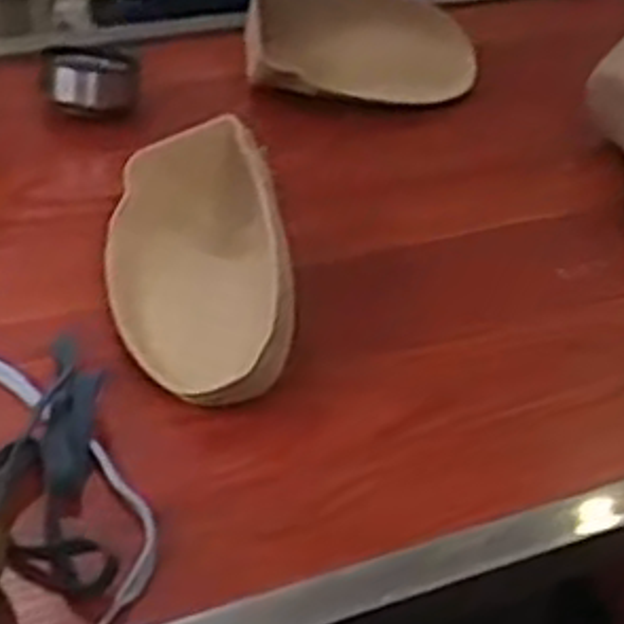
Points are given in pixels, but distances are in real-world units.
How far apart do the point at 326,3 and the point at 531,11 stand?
23.8 cm

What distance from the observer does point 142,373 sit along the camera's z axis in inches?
23.59

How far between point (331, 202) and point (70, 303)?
0.184 m

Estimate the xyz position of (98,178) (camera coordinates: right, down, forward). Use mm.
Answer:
(-136, -85, 783)

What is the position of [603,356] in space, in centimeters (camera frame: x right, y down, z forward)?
(15.5, 2.4, 64.7)

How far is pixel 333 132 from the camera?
0.829 m

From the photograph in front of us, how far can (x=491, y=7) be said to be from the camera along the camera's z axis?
1.012 meters

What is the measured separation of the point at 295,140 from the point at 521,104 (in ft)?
0.618

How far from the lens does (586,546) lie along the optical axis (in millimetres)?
533

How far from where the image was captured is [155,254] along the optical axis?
0.662 meters

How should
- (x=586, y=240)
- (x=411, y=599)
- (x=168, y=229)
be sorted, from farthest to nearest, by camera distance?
(x=586, y=240) > (x=168, y=229) > (x=411, y=599)

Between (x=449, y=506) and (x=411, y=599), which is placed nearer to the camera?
(x=411, y=599)

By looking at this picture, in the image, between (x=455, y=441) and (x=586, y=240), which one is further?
(x=586, y=240)

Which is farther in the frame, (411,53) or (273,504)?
(411,53)

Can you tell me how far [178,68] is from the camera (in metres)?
0.882

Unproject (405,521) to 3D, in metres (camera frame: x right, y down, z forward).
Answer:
(0.041, 0.093, 0.536)

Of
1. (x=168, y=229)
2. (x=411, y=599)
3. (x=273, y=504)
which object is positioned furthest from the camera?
(x=168, y=229)

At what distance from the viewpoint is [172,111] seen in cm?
86.2

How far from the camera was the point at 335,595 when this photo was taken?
487mm

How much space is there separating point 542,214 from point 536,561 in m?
0.301

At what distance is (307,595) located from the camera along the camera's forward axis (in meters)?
0.487

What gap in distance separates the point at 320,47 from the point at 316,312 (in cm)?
28.6

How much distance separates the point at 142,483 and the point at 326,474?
84mm
